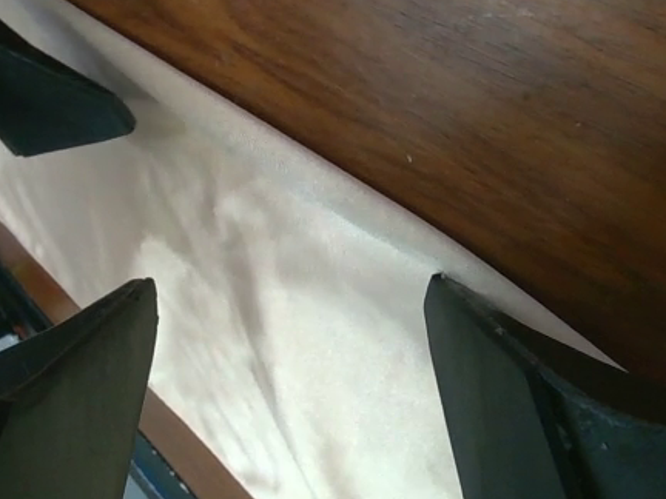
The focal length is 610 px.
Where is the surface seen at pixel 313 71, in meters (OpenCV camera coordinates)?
(-0.005, -0.044, 0.149)

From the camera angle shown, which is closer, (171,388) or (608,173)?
(608,173)

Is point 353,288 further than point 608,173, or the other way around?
point 353,288

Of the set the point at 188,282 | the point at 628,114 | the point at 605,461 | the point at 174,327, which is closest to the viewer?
the point at 605,461

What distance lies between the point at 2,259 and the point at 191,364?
13.92 inches

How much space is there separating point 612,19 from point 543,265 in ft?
0.171

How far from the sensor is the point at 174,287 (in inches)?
10.96

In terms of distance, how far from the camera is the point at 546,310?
5.32 inches

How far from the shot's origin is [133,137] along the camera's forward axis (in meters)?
0.234

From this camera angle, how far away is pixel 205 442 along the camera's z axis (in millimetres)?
356

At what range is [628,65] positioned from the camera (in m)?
0.099

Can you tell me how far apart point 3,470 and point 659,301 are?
111 mm

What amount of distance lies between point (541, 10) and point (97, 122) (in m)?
0.150

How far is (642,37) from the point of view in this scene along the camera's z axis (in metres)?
0.095

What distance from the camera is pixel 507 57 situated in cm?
11.2

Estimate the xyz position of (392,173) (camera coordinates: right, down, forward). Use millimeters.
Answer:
(14, -19, 147)

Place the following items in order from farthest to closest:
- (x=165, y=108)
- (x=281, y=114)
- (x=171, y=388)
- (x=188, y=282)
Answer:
(x=171, y=388) → (x=188, y=282) → (x=165, y=108) → (x=281, y=114)

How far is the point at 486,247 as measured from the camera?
0.139 m

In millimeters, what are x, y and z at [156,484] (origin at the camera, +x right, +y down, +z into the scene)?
(-146, 193, 498)

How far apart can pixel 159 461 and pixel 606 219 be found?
42.9 cm

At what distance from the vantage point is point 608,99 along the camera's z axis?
0.104m

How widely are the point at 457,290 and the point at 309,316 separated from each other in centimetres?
8.0

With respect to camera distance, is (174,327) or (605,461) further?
(174,327)
